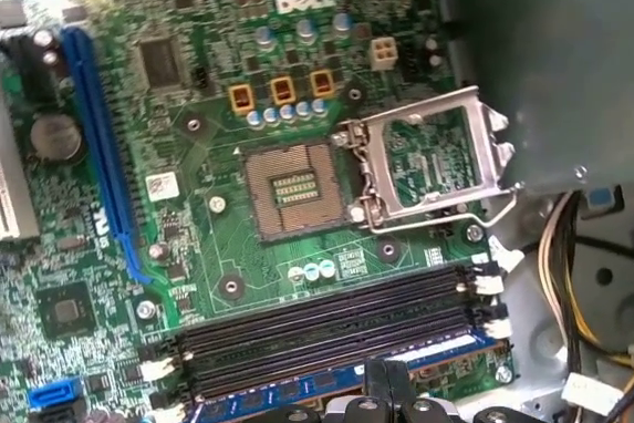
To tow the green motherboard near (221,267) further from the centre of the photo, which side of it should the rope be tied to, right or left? left
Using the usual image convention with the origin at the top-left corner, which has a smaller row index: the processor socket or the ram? the processor socket
